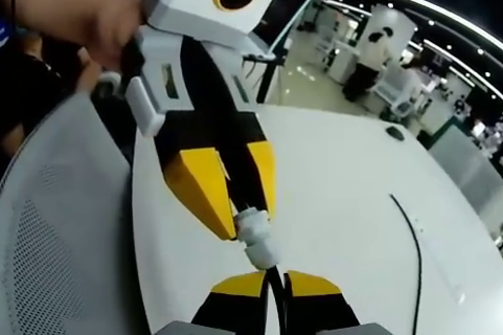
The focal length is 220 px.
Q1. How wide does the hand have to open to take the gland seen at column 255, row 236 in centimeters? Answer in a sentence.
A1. I'd put it at 1.5 cm.

